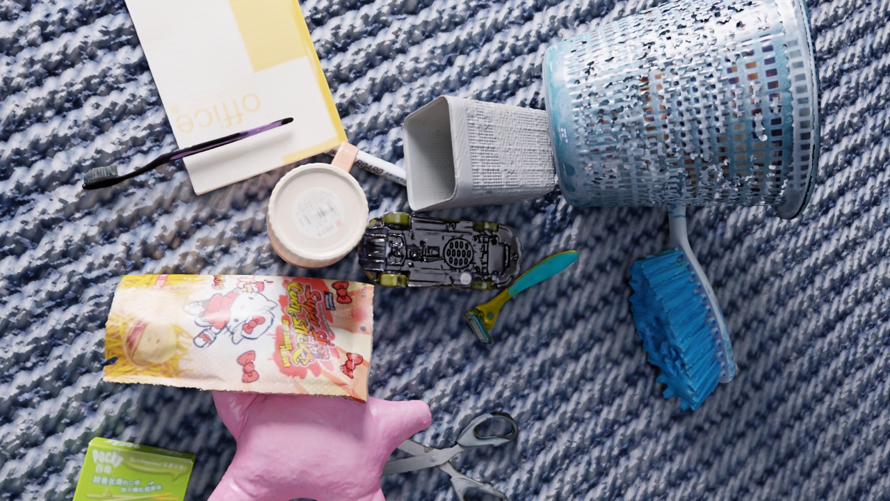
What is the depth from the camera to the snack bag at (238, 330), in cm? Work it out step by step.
Edge pixels: (105, 325), (372, 342)
Actual span across the view ≈ 22.5 cm
Span in the image = √((372 − 105)² + (342 − 325)²) = 268 px
Focal length ≈ 640 px
Distance = focal length × actual span ÷ span in the image = 640 × 22.5 ÷ 268 = 53.7 cm
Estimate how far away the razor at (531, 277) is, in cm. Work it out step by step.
Edge pixels: (472, 330), (578, 255)
Actual span across the view ≈ 12.9 cm
Span in the image = √((578 − 472)² + (330 − 255)²) = 130 px
Distance = focal length × actual span ÷ span in the image = 640 × 12.9 ÷ 130 = 63.5 cm
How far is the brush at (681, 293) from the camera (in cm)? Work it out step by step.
Edge pixels: (669, 205), (727, 380)
Actual span across the view ≈ 19.2 cm
Span in the image = √((727 − 669)² + (380 − 205)²) = 184 px
Distance = focal length × actual span ÷ span in the image = 640 × 19.2 ÷ 184 = 66.8 cm
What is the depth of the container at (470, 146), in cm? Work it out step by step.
Edge pixels: (403, 153), (552, 153)
Actual span across the view ≈ 13.8 cm
Span in the image = 552 − 403 = 149 px
Distance = focal length × actual span ÷ span in the image = 640 × 13.8 ÷ 149 = 59.3 cm
